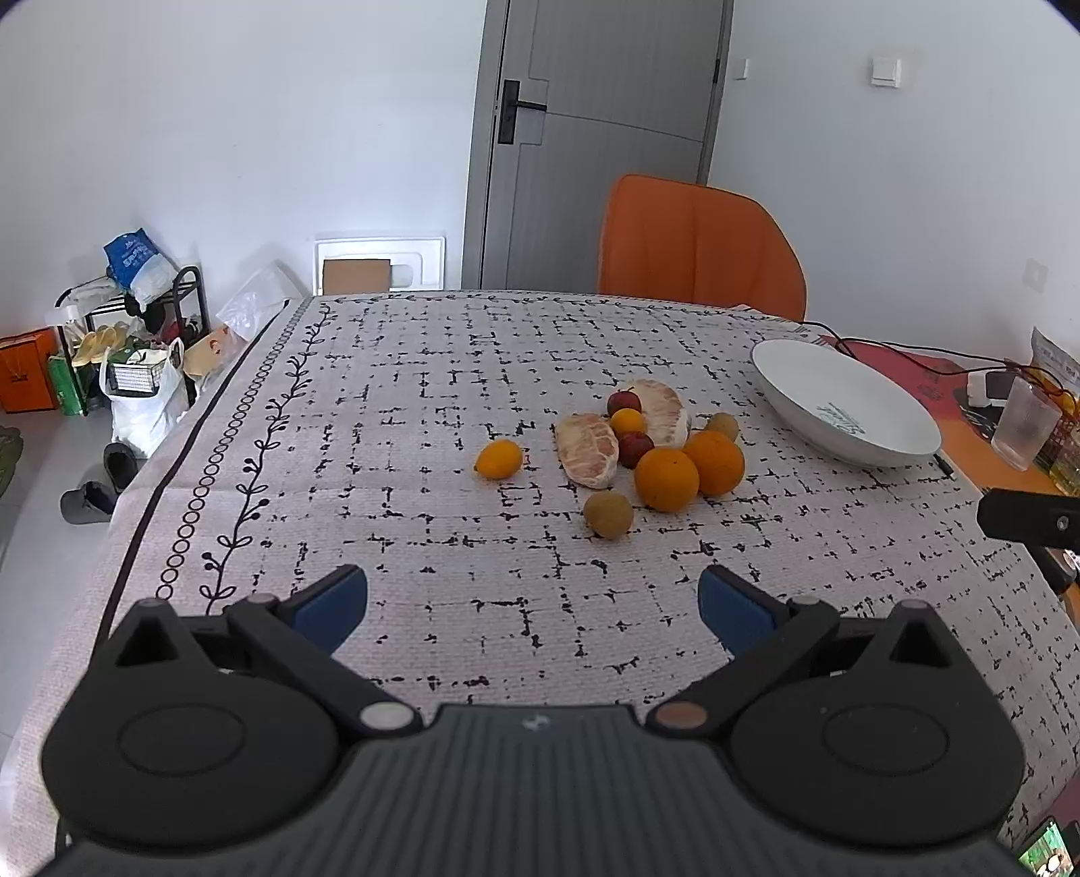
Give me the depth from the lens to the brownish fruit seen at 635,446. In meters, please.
0.33 m

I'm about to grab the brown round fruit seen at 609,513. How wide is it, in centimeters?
3 cm

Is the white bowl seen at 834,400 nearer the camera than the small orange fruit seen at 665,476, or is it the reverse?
the small orange fruit

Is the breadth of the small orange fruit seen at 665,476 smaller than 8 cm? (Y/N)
Y

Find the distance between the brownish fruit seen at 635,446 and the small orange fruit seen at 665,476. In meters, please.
0.04 m

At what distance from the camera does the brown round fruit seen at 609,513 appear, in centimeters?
27 cm

